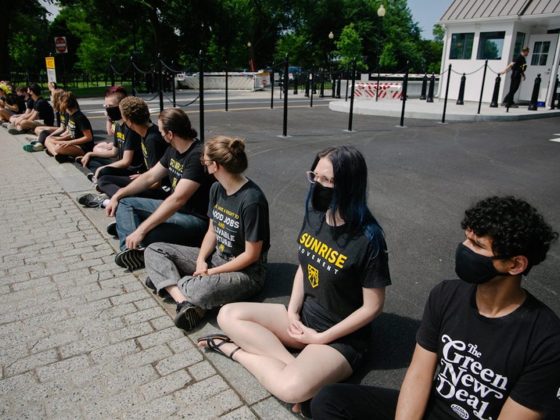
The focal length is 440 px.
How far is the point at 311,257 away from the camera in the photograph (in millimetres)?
2541

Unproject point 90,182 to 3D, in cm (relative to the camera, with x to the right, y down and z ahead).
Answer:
(-293, -43, 684)

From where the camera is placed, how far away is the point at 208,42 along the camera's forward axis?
4316 cm

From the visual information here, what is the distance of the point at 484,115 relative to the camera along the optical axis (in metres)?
13.5

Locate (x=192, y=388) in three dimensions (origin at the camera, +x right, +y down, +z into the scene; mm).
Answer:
(-500, 1015, 2500)

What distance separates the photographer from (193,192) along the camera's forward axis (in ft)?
13.0

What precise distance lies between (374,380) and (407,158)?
20.3 feet

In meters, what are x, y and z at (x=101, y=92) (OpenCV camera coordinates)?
(-10.68, -7.04, 26.46)

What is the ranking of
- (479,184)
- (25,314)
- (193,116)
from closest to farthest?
(25,314), (479,184), (193,116)

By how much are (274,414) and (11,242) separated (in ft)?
12.0

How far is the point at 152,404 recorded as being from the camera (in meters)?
2.37

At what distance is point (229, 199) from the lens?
328 cm

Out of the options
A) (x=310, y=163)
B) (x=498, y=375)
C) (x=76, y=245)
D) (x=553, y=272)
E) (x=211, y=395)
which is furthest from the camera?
(x=310, y=163)

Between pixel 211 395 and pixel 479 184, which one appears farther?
pixel 479 184

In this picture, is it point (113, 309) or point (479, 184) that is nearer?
point (113, 309)

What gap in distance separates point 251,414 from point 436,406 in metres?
0.97

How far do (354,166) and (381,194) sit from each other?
3909 mm

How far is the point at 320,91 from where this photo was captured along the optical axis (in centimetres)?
2624

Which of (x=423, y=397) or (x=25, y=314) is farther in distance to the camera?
(x=25, y=314)

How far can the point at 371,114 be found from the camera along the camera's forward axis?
1509cm

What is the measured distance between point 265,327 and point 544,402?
158 cm

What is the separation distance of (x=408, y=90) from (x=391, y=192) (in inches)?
839

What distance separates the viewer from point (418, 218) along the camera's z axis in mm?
5206
